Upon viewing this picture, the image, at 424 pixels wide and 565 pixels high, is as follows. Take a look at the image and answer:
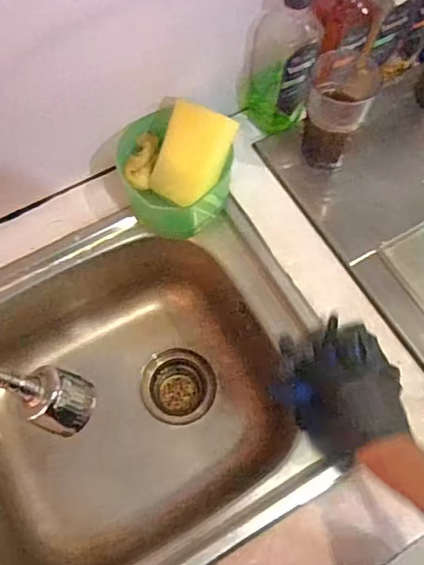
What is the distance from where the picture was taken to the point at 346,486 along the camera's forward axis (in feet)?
1.94

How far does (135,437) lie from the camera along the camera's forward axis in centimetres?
78.0

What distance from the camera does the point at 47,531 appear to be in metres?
0.71

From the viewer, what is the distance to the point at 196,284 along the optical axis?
806 mm

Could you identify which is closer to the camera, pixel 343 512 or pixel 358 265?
pixel 343 512

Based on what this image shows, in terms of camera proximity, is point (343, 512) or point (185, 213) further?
point (185, 213)

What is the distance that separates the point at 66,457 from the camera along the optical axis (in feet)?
2.47

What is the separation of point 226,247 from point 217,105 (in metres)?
0.22

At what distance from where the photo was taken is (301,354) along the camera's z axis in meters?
0.63

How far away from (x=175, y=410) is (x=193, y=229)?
307 millimetres

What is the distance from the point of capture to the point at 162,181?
690 mm

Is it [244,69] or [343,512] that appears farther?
[244,69]

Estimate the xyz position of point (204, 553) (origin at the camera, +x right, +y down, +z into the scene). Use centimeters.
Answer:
(-0.8, 28.5, 56.4)

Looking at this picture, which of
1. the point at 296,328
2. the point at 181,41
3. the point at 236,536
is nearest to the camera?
the point at 236,536

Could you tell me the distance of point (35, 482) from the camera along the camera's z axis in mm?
728

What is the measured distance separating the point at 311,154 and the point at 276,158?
0.159 feet

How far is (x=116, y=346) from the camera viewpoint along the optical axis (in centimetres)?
80.5

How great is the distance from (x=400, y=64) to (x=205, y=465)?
2.204 feet

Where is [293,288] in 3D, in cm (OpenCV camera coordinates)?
(10.5, 0.8, 68.5)

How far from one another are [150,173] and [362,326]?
33.9cm

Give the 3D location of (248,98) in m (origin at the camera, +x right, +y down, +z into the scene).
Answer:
(0.053, -0.272, 0.776)

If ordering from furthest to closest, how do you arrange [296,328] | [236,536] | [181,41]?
[181,41]
[296,328]
[236,536]

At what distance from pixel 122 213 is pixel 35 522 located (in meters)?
0.43
